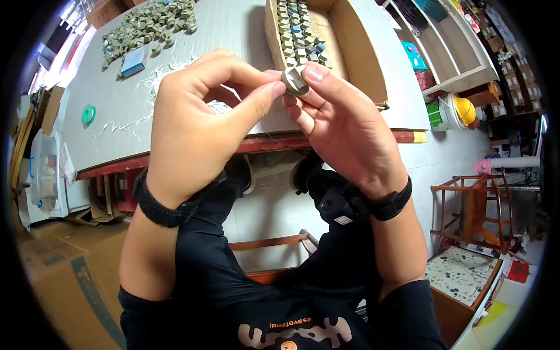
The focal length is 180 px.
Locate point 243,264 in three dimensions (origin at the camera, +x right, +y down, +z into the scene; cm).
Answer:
(-22.1, 53.5, 96.4)

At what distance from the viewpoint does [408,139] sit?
40.2 cm

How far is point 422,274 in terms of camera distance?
0.197 m

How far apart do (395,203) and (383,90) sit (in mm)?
225

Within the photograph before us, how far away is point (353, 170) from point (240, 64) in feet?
0.445

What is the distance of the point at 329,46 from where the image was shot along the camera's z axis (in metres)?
0.343

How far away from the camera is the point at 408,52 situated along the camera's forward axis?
0.736 metres

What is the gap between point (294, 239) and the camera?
2.907 ft

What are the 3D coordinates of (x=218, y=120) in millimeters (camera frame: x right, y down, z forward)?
(-39, -34, 104)

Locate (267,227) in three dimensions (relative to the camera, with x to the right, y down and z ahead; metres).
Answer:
(-0.073, 0.286, 0.960)

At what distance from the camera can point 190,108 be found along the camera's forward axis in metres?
0.093

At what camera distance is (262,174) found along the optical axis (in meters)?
0.706

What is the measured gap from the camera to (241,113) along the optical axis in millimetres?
111

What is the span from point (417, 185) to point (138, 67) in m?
1.833

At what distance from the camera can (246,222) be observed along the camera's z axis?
92.7 centimetres

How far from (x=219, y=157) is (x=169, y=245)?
12.3 centimetres

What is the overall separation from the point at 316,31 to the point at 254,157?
0.488m

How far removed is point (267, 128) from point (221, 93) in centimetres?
17.2
